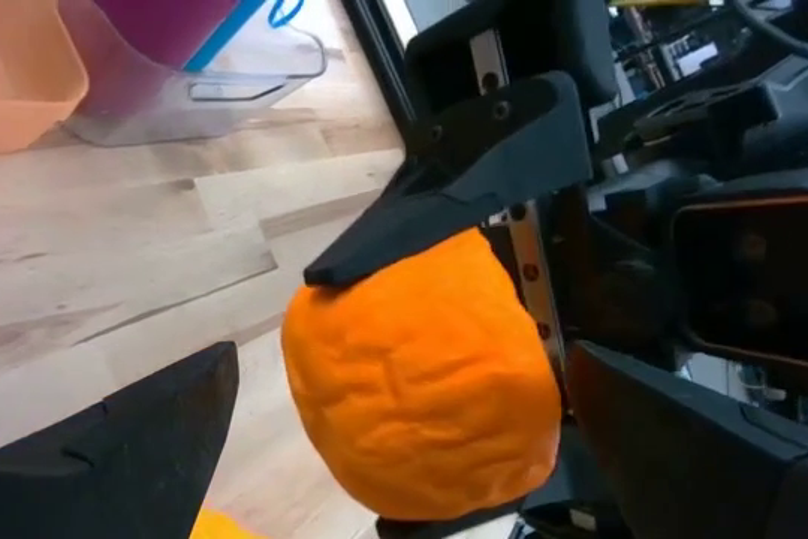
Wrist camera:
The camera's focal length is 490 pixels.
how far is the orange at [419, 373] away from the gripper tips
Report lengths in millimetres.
12 mm.
